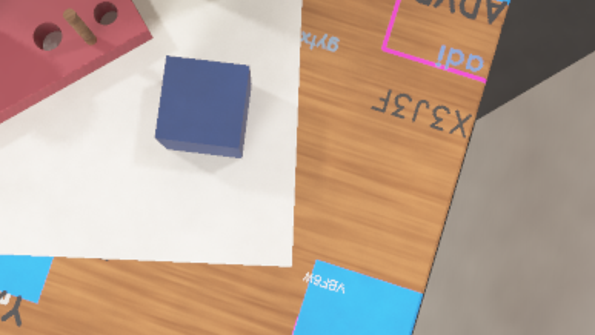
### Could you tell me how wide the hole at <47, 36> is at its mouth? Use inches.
0.7 inches

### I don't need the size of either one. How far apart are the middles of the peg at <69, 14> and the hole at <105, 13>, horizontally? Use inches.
0.8 inches

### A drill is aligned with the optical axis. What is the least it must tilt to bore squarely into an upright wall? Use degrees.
83°

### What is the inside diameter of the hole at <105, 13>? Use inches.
0.6 inches

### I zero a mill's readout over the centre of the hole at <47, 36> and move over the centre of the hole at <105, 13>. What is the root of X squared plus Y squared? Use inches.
1.6 inches

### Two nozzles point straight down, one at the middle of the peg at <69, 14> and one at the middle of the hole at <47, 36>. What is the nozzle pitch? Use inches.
1.1 inches

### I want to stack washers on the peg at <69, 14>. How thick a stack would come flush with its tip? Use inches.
1.9 inches

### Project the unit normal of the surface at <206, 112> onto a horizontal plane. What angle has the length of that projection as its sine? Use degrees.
0°

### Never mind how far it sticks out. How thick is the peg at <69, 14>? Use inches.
0.3 inches

